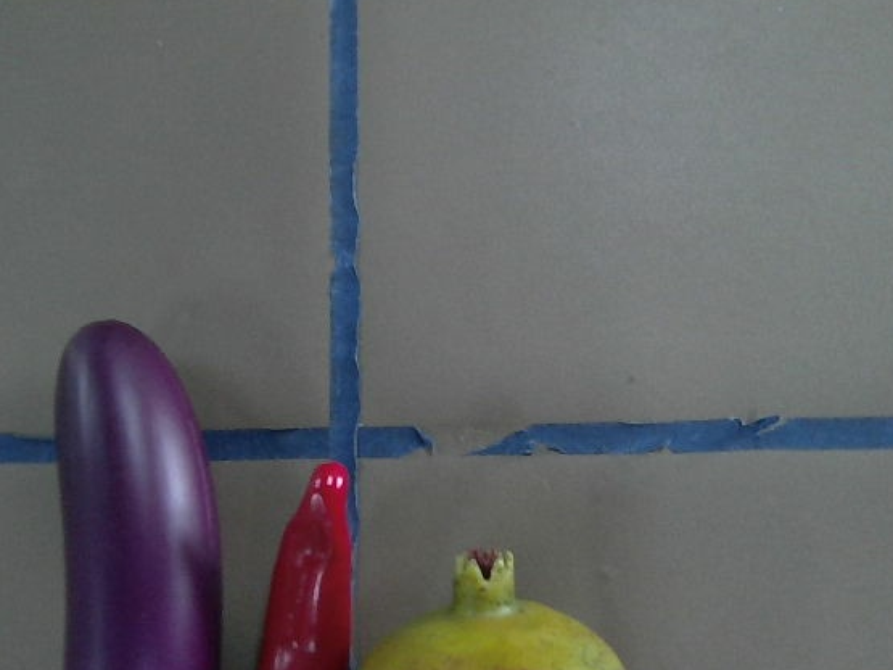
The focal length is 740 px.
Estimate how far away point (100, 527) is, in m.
0.207
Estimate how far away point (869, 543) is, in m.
0.231
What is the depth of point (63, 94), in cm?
28.0
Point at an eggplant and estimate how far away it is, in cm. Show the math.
Pixel: (137, 487)
Opposite edges: (64, 543), (219, 542)
Span in the image = √((219 − 64)² + (543 − 542)²) = 155 px
Physical span ≈ 4.3 cm
Distance = focal length × physical span / span in the image = 740 × 4.3 / 155 = 20.5 cm
